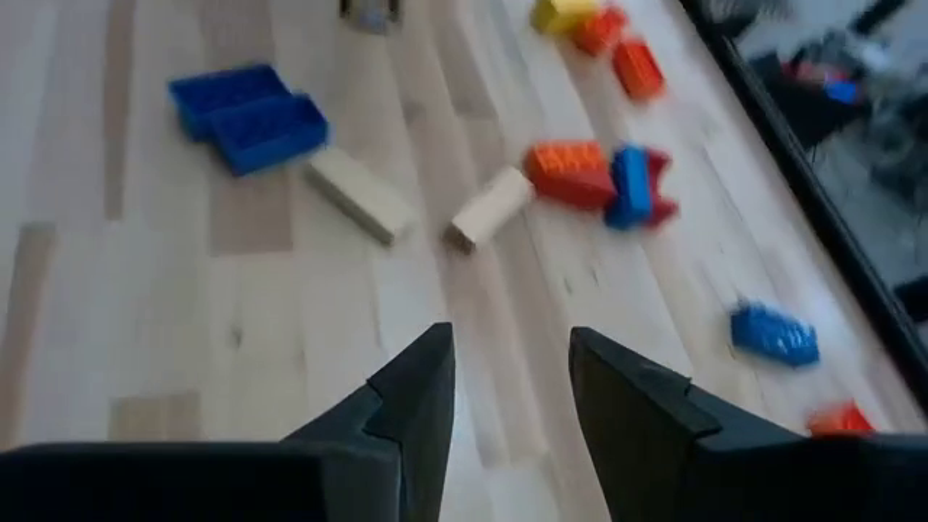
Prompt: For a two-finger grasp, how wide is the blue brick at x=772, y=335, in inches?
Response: 1.4 in

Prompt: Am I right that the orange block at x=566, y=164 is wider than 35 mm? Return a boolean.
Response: True

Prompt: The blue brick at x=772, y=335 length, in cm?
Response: 6.7 cm

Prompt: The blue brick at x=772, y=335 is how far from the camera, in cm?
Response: 35.6 cm

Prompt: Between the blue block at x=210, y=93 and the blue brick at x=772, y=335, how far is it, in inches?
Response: 16.9 in

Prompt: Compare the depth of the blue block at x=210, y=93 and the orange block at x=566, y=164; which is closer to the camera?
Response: The blue block

